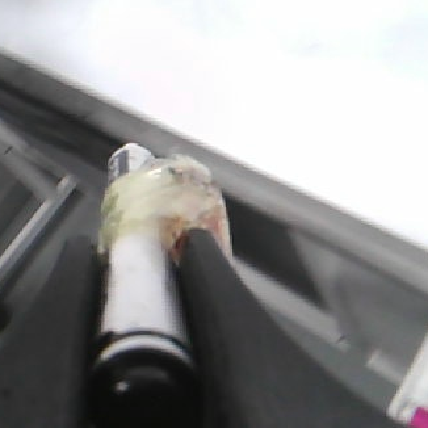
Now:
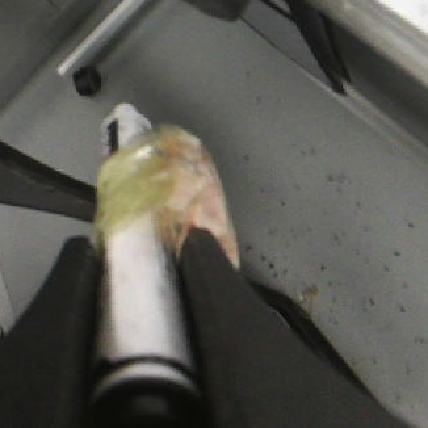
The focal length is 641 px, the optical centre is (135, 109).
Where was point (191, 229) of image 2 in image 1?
moved
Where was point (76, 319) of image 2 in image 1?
on the gripper
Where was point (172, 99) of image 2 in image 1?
hidden
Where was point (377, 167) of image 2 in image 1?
hidden
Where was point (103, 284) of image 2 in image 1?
on the gripper
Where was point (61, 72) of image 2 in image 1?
out of view
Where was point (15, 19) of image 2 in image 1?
out of view
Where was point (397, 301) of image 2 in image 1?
out of view
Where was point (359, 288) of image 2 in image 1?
out of view
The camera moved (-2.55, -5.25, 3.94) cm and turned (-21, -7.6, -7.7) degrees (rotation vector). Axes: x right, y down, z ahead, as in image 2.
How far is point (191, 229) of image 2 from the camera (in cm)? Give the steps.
In image 1: it moved, so can't triangulate
Estimated depth ≈ 11.3 cm
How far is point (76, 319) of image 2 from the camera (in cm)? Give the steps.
In image 1: it moves with the camera, so can't triangulate
Estimated depth ≈ 8.4 cm
